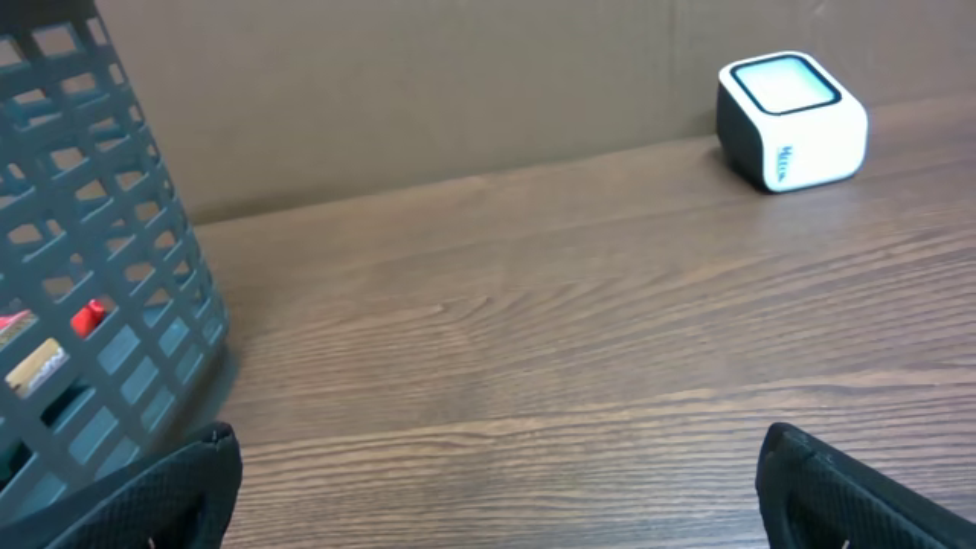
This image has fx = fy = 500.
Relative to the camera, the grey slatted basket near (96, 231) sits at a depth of 248 millimetres.
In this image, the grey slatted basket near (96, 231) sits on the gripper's left.
